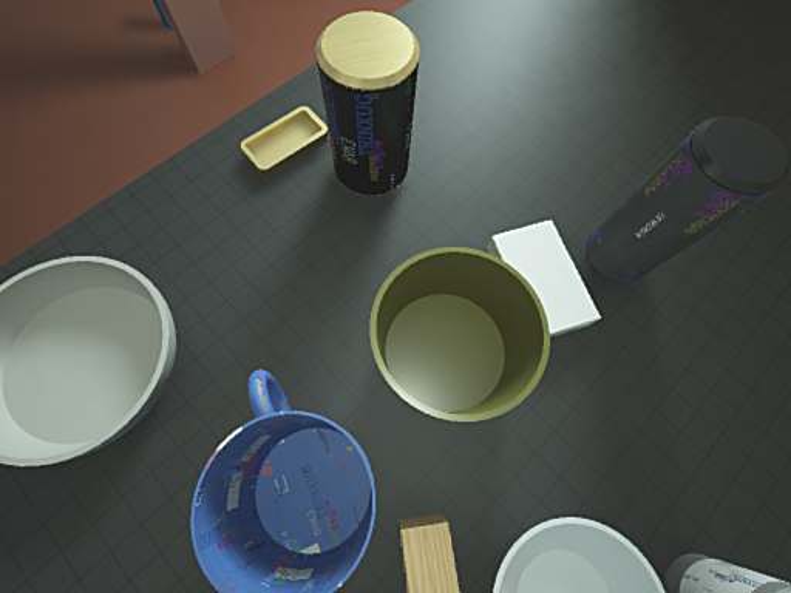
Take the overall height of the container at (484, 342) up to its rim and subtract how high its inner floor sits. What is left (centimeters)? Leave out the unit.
6
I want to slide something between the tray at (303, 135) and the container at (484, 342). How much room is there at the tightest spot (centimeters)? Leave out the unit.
16
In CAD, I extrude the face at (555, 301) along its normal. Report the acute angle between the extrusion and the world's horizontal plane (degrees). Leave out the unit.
90
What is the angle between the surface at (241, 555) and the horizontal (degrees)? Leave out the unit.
88
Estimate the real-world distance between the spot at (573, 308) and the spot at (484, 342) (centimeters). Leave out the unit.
7
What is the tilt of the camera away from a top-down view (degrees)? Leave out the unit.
20
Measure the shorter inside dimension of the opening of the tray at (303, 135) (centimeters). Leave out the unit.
3
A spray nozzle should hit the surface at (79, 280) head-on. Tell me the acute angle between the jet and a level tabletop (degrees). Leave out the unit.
24
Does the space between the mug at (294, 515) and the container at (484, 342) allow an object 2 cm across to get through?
yes
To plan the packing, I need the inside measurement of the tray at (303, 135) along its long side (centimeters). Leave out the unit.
6
